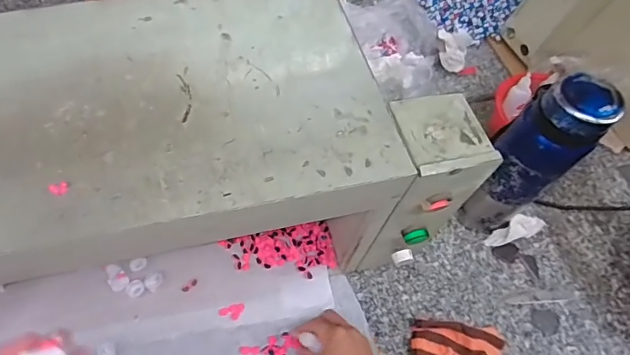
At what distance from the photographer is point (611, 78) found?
816 mm

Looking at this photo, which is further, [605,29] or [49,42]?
[605,29]

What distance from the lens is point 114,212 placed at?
352 mm

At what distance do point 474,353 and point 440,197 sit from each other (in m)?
0.266

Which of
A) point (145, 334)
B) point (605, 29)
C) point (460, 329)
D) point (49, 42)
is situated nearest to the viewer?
point (49, 42)

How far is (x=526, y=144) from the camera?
1.860ft

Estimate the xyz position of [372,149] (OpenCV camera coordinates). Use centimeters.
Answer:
(4.9, -2.6, 42.1)

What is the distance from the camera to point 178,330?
0.585m

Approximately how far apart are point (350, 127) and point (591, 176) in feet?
1.852

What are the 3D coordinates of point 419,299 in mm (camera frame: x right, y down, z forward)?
(140, 170, 664)

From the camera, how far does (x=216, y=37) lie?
46.4 centimetres

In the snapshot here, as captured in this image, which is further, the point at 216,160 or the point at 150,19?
the point at 150,19

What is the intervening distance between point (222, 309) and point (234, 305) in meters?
0.017

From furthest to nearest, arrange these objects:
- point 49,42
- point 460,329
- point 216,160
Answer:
point 460,329
point 49,42
point 216,160

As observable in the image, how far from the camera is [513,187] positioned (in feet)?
2.012

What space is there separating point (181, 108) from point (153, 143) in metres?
0.046

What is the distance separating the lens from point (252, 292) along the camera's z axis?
0.623m

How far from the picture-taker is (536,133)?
1.783 feet

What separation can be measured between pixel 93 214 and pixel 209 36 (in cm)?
22.6

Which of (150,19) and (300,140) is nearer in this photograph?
(300,140)

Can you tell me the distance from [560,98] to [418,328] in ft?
1.101

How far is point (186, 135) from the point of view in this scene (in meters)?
0.401

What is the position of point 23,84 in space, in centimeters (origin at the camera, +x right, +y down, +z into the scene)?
(-29.0, -9.2, 40.2)
